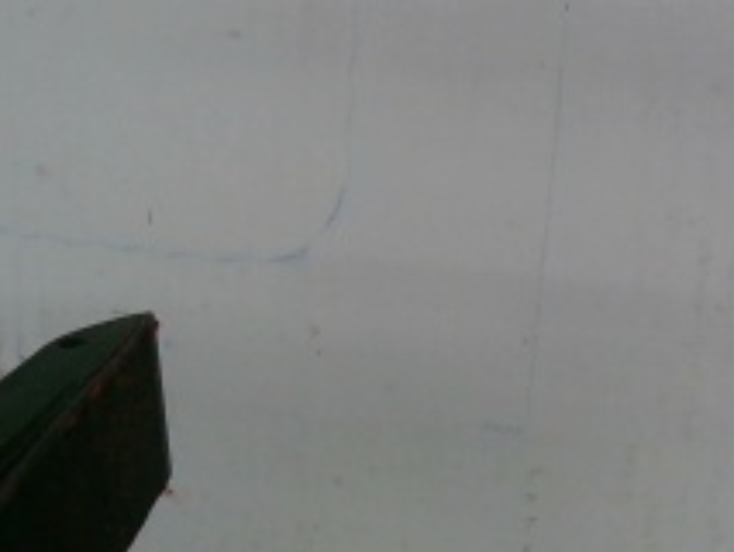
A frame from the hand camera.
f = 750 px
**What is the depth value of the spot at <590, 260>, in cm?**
22.8 cm

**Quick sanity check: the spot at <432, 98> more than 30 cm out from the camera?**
no

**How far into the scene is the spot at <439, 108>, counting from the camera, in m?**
0.235 m

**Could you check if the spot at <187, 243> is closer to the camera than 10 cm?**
no

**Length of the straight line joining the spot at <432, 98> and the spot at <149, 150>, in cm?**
9.7 cm

